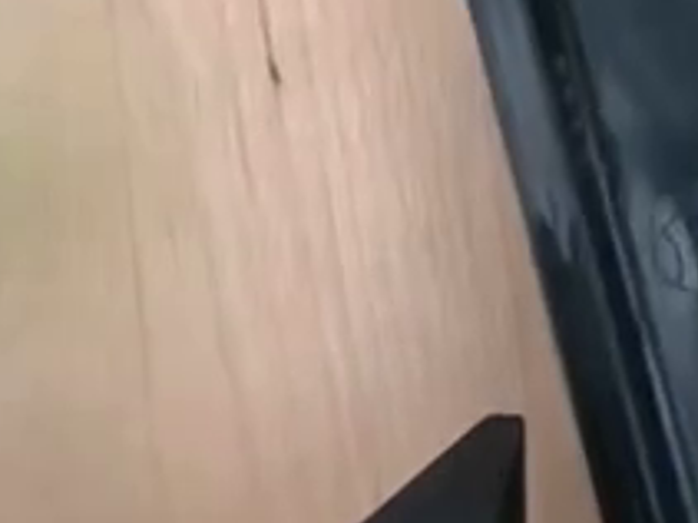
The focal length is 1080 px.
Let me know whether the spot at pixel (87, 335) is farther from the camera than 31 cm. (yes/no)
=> No.
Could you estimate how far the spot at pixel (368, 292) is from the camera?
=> Along the camera's viewing axis, the spot at pixel (368, 292) is 14.4 cm out.
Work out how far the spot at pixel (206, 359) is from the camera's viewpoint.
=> The distance between the lens and the spot at pixel (206, 359) is 14.6 cm.
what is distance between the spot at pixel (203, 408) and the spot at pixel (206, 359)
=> A string stretched from the spot at pixel (203, 408) to the spot at pixel (206, 359) would measure 0.7 cm.
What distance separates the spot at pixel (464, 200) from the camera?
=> The depth of the spot at pixel (464, 200) is 14.4 cm.
